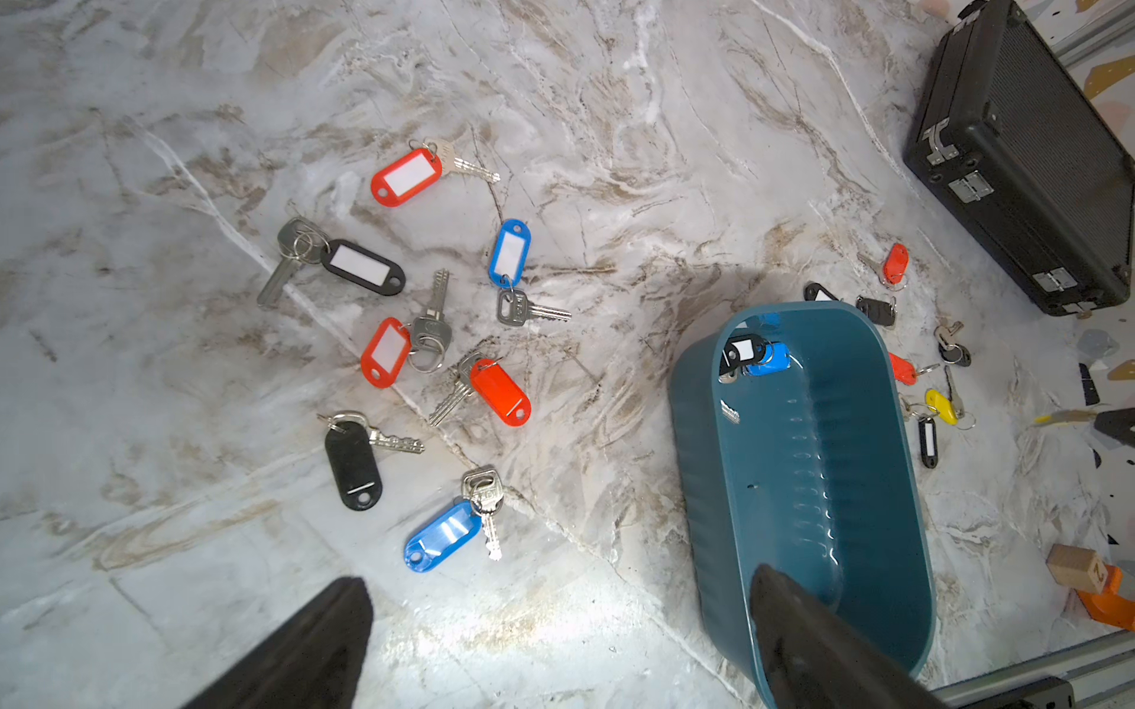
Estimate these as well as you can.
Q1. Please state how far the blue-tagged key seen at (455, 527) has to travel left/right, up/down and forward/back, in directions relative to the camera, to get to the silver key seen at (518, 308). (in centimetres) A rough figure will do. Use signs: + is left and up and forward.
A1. (-3, +13, +3)

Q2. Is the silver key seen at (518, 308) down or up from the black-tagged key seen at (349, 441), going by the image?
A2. up

